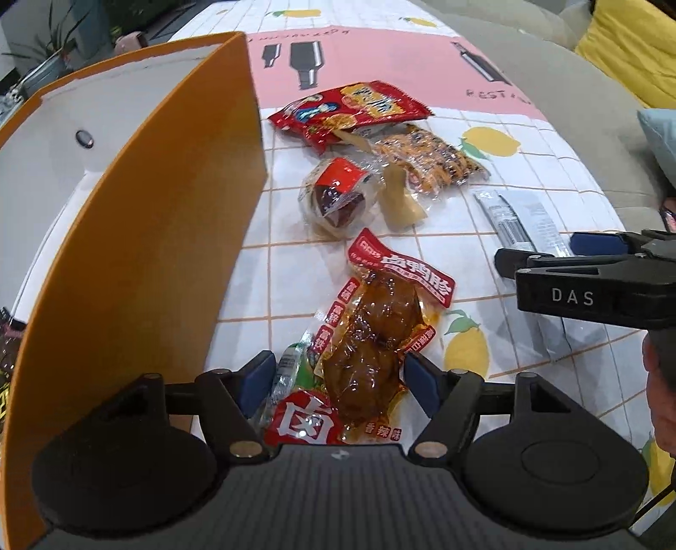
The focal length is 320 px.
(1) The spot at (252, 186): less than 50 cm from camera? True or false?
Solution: True.
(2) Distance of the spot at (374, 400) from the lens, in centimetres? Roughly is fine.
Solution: Somewhere near 13 cm.
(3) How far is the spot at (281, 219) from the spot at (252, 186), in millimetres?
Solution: I get 30 mm.
